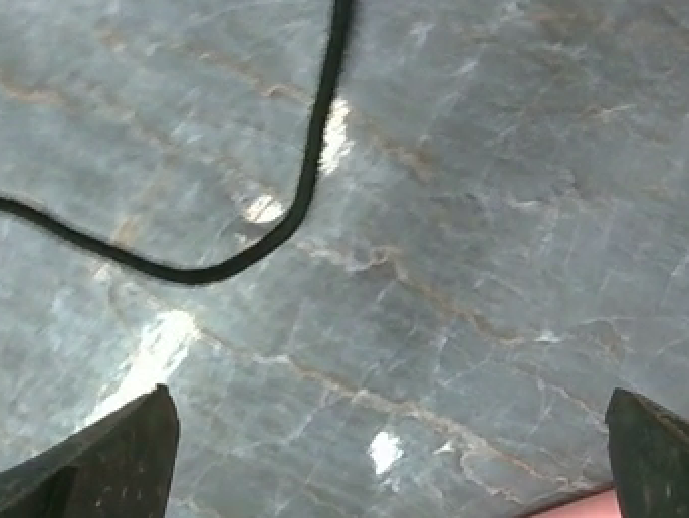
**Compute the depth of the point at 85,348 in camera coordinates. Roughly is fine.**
21 cm

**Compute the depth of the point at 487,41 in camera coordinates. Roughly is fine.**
16 cm

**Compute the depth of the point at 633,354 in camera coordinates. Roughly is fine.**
19 cm

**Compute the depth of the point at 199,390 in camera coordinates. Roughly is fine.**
22 cm

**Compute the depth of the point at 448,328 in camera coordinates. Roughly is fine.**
20 cm

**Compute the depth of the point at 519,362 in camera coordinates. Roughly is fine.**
20 cm

